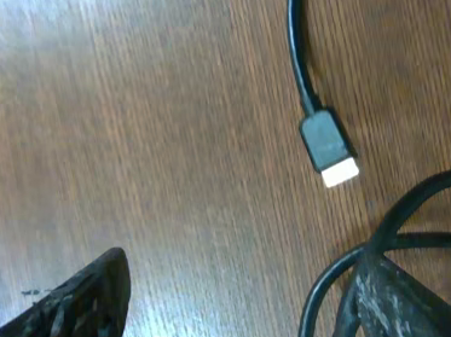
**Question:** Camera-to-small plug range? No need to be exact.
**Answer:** 140 millimetres

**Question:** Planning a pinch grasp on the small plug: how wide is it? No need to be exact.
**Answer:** 14 millimetres

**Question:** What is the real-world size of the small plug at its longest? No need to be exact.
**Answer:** 26 millimetres

